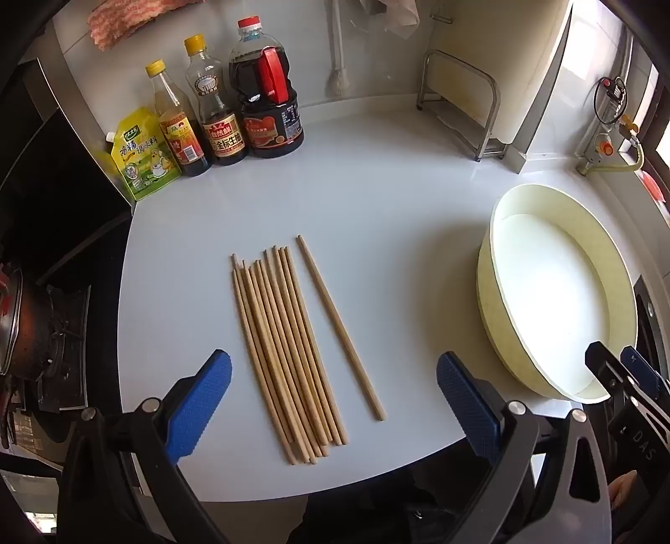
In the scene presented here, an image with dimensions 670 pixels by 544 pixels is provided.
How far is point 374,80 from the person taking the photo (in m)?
0.408

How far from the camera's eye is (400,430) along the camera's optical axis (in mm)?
220

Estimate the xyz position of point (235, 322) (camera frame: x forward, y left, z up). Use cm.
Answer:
(28.3, 11.5, -4.9)

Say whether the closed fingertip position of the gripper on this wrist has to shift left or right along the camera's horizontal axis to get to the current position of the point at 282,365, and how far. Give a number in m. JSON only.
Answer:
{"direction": "left", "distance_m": 0.055}

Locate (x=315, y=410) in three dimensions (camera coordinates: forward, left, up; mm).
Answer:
(231, 19, -128)

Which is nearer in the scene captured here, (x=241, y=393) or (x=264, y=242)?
(x=241, y=393)

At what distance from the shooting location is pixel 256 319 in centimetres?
27.9

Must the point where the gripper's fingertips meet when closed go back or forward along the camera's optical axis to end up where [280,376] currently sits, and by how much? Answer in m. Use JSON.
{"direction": "forward", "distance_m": 0.117}

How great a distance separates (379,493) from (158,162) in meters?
0.628

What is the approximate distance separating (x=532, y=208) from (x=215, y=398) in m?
0.426

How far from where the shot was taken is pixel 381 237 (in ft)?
1.058

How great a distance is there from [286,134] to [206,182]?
16.9 centimetres

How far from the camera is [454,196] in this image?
1.147ft

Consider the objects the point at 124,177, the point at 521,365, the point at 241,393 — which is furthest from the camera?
the point at 124,177

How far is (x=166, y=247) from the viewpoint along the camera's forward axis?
1.128ft

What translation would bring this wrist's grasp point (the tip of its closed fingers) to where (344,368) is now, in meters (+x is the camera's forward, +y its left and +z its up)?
(0.123, -0.011, -0.055)

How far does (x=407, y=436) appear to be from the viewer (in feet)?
0.712

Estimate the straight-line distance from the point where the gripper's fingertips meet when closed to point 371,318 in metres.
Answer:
0.151

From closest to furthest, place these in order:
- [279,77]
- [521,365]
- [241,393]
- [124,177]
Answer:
1. [521,365]
2. [241,393]
3. [279,77]
4. [124,177]

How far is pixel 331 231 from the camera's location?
33.1 centimetres

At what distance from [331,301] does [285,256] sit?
0.274 feet

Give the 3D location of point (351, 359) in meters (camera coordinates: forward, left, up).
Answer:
(0.257, -0.018, -0.081)

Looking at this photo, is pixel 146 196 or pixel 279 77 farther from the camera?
pixel 146 196

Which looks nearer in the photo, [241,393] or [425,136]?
[241,393]

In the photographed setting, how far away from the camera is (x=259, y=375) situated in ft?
0.823

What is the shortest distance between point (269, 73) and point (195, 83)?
0.385ft

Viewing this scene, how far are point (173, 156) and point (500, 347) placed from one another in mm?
604
